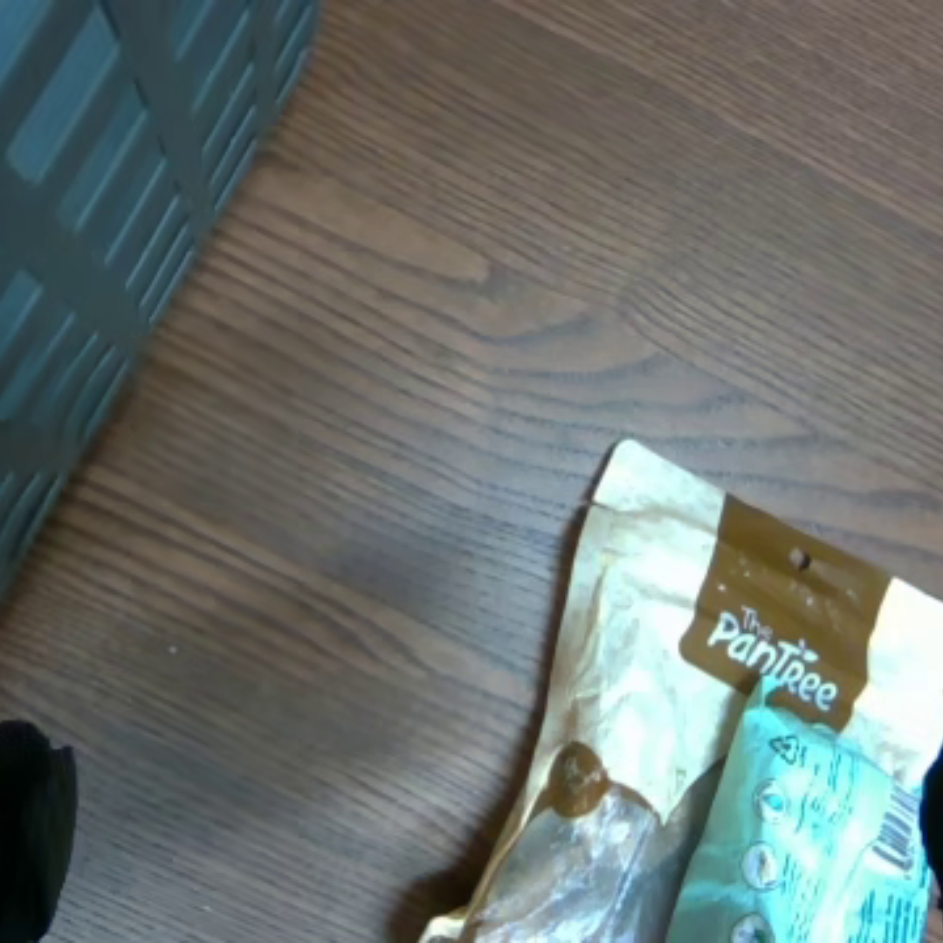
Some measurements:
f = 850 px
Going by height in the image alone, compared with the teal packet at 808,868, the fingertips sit higher.
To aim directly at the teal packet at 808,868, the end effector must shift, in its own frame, down.
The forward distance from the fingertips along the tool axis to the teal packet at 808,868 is 102 mm.
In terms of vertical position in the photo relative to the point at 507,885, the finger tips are further up.
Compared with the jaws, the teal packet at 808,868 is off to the right.
